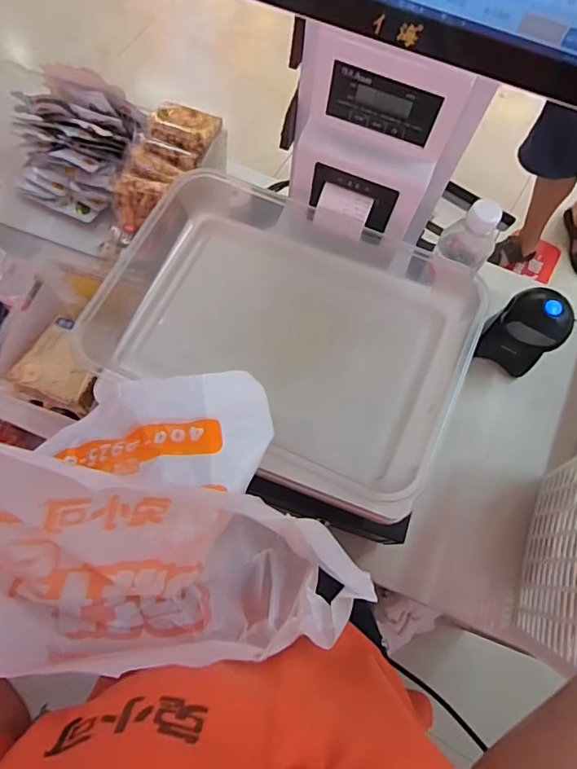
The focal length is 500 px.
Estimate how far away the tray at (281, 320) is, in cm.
53.0
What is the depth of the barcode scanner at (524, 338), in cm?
70.7
